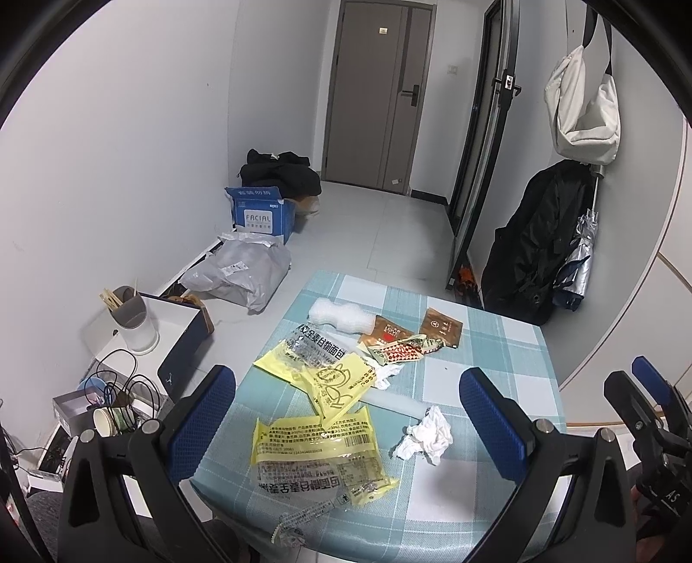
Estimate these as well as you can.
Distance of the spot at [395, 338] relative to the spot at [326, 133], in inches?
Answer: Approximately 95.5in
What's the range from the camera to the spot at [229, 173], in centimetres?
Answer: Approximately 112.4cm
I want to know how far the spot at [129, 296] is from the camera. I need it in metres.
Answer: Approximately 0.575m
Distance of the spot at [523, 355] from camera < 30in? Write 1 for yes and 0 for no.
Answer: 1
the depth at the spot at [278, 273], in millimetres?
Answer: Approximately 1049mm
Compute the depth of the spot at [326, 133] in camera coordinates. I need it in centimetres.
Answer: Approximately 217.6cm
